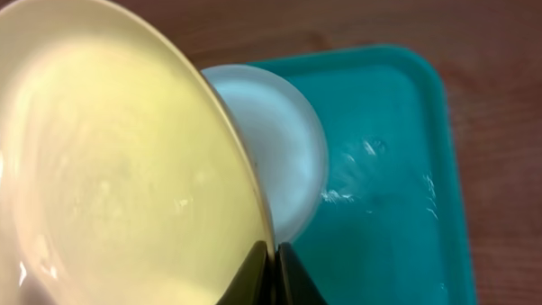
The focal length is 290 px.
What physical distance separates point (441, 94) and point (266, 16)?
0.615 ft

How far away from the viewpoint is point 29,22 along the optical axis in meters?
0.119

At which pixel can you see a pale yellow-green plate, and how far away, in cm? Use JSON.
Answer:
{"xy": [121, 170], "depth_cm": 12.9}

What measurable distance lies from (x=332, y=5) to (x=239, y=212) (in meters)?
0.261

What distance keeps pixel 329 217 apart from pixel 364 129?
0.084 metres

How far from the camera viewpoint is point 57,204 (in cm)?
14.1

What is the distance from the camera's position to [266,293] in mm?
73

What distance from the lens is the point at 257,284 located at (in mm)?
65

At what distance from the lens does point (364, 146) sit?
0.848 feet

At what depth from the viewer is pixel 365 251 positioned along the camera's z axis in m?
0.244

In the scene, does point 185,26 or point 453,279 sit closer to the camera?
point 453,279

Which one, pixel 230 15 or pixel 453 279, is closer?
pixel 453 279

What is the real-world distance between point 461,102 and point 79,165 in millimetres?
283

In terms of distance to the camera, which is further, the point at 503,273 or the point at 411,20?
the point at 411,20

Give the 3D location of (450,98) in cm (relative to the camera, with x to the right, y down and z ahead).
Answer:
(15.7, -4.7, 25.2)

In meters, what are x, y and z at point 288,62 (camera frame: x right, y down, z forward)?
(0.017, -0.087, 0.280)

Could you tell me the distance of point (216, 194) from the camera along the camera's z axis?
0.112m

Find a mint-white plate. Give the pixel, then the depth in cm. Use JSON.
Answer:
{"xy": [288, 144], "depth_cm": 26.8}

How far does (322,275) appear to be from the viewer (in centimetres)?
24.9

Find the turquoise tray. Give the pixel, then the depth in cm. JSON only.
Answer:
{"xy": [392, 170], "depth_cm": 25.0}
